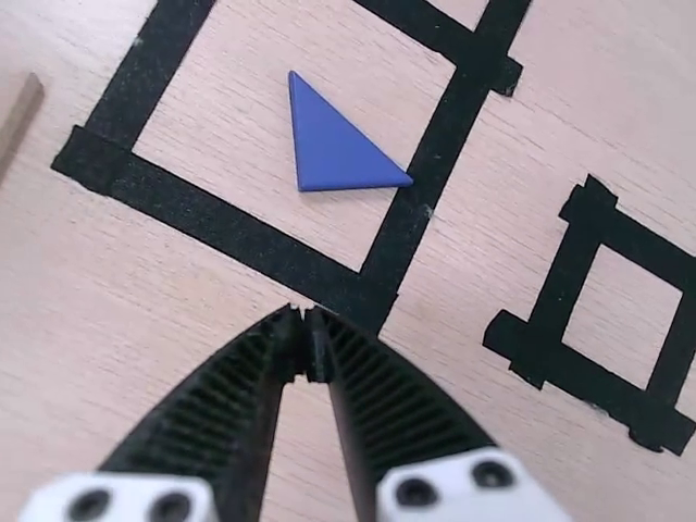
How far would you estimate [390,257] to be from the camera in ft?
0.679

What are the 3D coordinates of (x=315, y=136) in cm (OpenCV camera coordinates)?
(-1.0, -4.7, 19.6)

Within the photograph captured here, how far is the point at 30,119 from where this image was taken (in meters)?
0.181

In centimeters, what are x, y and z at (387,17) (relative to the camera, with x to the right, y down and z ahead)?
(2.0, -10.3, 21.5)

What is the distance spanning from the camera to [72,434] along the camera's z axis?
17.7 cm

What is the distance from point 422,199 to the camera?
0.695ft

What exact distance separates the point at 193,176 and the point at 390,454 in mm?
141

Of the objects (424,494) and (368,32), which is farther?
(368,32)

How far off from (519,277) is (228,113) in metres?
0.142

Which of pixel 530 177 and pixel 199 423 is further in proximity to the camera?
pixel 530 177

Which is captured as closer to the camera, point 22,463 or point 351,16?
point 22,463

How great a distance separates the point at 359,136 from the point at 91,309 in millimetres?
121

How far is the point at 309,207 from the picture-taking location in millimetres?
201

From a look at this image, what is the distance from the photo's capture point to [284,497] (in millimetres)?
191

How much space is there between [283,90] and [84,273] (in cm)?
10.4

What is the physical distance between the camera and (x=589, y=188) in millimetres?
230

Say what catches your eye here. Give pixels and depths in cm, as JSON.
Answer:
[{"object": "blue triangle", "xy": [332, 153], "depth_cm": 19.7}, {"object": "black tape rectangle", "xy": [227, 234], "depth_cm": 19.3}]

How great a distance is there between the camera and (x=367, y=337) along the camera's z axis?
4.69 inches
